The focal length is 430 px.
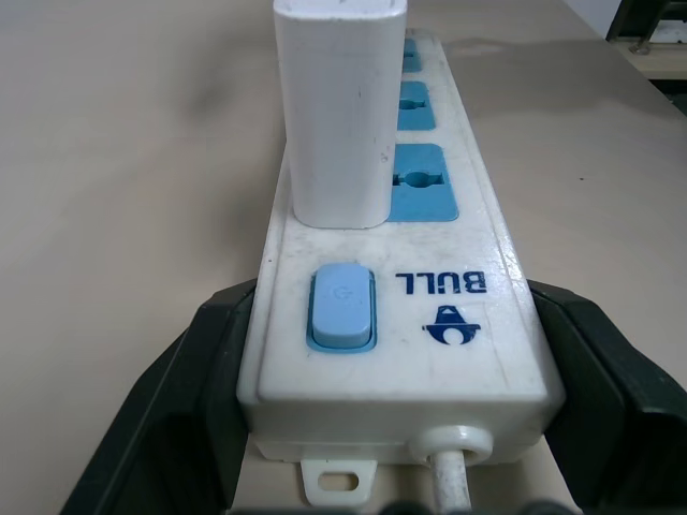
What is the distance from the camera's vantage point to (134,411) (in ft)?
0.202

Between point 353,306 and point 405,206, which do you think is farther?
point 405,206

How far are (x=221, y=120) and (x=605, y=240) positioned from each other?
172 millimetres

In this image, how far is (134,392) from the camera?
6.4cm

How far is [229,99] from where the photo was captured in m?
0.217

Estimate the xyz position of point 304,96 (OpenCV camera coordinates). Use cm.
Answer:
(-0.7, -3.0, 7.6)

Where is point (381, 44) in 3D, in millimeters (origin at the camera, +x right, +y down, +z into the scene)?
(6, -36, 70)

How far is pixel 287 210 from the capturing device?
10.4cm

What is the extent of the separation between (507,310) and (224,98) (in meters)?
0.189

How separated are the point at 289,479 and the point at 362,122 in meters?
0.077

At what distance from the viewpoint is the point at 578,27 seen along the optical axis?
286mm

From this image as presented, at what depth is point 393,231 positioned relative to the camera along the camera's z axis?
9.7 cm

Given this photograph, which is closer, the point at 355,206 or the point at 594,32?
the point at 355,206

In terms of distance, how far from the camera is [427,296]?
0.276 feet

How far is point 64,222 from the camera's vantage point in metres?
0.153

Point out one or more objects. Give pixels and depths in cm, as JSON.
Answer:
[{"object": "long white plastic power strip", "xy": [451, 269], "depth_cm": 8.9}]

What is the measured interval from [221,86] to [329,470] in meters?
0.205

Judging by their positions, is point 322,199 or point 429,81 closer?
point 322,199
